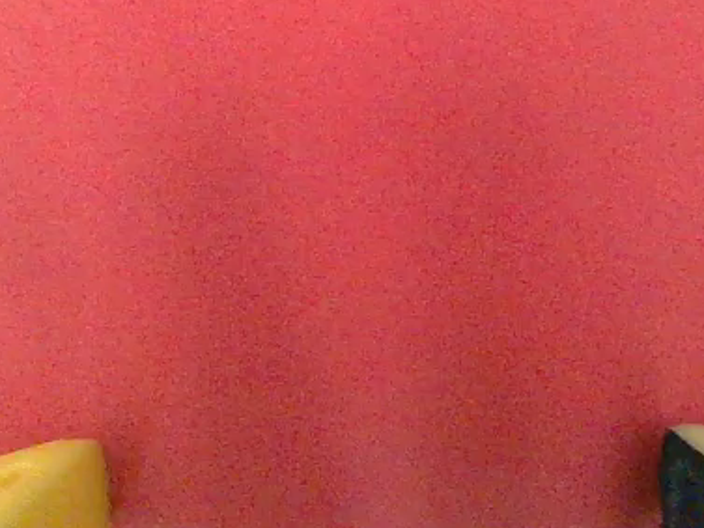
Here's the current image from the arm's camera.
[request] From the viewpoint of this shot, is the spot at pixel (290, 90) under 6 inches away?
A: Yes
B: No
[reply] A
[request] In this image, is the spot at pixel (495, 88) over 2.3 inches away from the camera?
A: No
B: Yes
[reply] B
[request] Tell me how far it is between the spot at pixel (669, 68) and the spot at pixel (47, 73).
A: 5.4 inches
B: 10.4 inches
C: 2.8 inches
[reply] C
[request] Depth estimate for the spot at pixel (669, 68), please.
A: 6.5 inches
B: 3.2 inches
C: 13.4 inches
[reply] B
[request] The spot at pixel (258, 12) is how far from the camera?
A: 3.2 inches
B: 7.8 inches
C: 5.0 inches
D: 2.1 inches
[reply] A
[request] How far does the spot at pixel (47, 73) lie from the point of view of this shot?
A: 5.6 inches
B: 3.3 inches
[reply] B
[request] Give me the range from the camera to the spot at pixel (206, 64).
A: 2.0 inches
B: 5.4 inches
C: 8.8 inches
D: 3.3 inches
[reply] D
[request] what is distance between the spot at pixel (239, 387) and the spot at pixel (258, 12)
A: 0.9 inches
B: 1.8 inches
[reply] B
